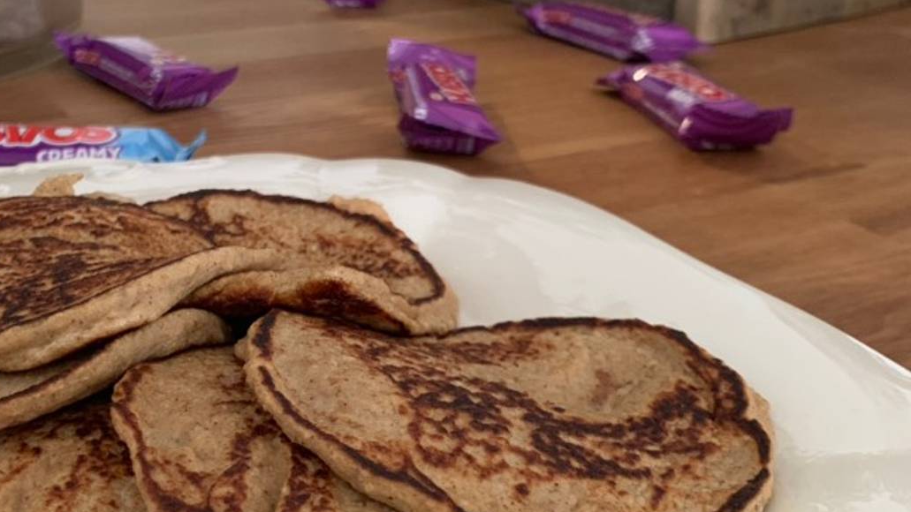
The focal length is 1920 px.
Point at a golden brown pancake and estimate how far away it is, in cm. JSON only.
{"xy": [534, 439], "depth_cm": 39.8}
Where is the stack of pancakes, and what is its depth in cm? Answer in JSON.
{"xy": [223, 442], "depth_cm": 39.5}
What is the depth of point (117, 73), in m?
0.64
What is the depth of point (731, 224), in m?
0.54
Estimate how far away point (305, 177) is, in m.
0.53
